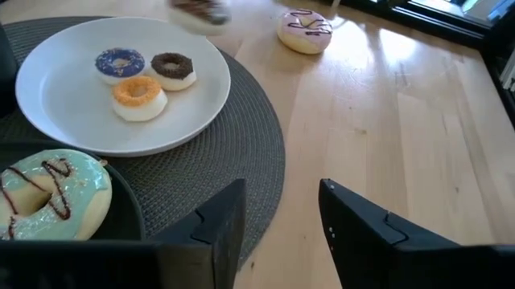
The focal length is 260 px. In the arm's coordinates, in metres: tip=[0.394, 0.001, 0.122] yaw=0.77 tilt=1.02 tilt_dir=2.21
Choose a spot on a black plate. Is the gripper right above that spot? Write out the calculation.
Black plate: pixel (122, 225)
Spot straight below the gripper: (242, 262)
Offset right in the picture ≈ -0.089 m
Offset up in the picture ≈ 0.017 m
Picture right, in the arm's axes = (cos(yaw), sin(yaw)) = (cos(0.77), sin(0.77)) = (0.718, 0.696)
Picture up, in the arm's axes = (-sin(yaw), cos(yaw)) = (-0.696, 0.718)
Move = offset right × picture right + offset up × picture up = -0.089 × (0.718, 0.696) + 0.017 × (-0.696, 0.718) = (-0.076, -0.050) m
New position = tip + move = (0.394, 0.001) + (-0.076, -0.050) = (0.318, -0.049) m
Distance to move = √((-0.076)² + (-0.050)²) = 0.091 m
Lined up (within 0.02 m)? 0.091 ≥ 0.02, so no
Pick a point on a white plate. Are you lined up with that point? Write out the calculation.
White plate: pixel (63, 95)
Spot straight below the gripper: (242, 262)
Offset right in the picture ≈ -0.185 m
Offset up in the picture ≈ 0.143 m
Picture right, in the arm's axes = (cos(yaw), sin(yaw)) = (cos(0.77), sin(0.77)) = (0.718, 0.696)
Picture up, in the arm's axes = (-sin(yaw), cos(yaw)) = (-0.696, 0.718)
Move = offset right × picture right + offset up × picture up = -0.185 × (0.718, 0.696) + 0.143 × (-0.696, 0.718) = (-0.232, -0.026) m
New position = tip + move = (0.394, 0.001) + (-0.232, -0.026) = (0.162, -0.025) m
Distance to move = √((-0.232)² + (-0.026)²) = 0.233 m
Lined up (within 0.02 m)? 0.233 ≥ 0.02, so no
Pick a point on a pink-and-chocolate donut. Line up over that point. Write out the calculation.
Pink-and-chocolate donut: pixel (304, 29)
Spot straight below the gripper: (242, 262)
Offset right in the picture ≈ 0.074 m
Offset up in the picture ≈ 0.314 m
Picture right, in the arm's axes = (cos(yaw), sin(yaw)) = (cos(0.77), sin(0.77)) = (0.718, 0.696)
Picture up, in the arm's axes = (-sin(yaw), cos(yaw)) = (-0.696, 0.718)
Move = offset right × picture right + offset up × picture up = 0.074 × (0.718, 0.696) + 0.314 × (-0.696, 0.718) = (-0.165, 0.277) m
New position = tip + move = (0.394, 0.001) + (-0.165, 0.277) = (0.229, 0.278) m
Distance to move = √((-0.165)² + 0.277²) = 0.322 m
Lined up before moving (within 0.02 m)? 0.322 ≥ 0.02, so no
